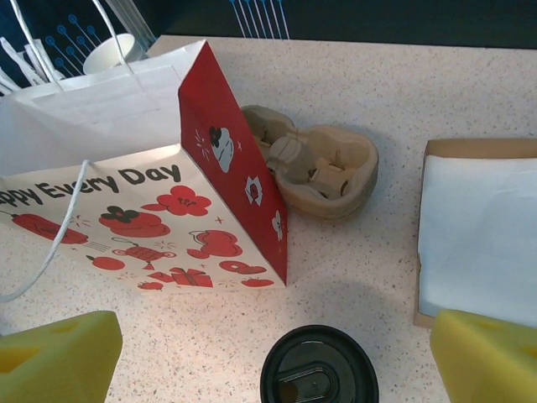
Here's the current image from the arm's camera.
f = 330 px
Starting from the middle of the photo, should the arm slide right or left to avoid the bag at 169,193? Right.
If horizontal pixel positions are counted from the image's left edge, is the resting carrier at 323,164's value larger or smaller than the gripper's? Larger.
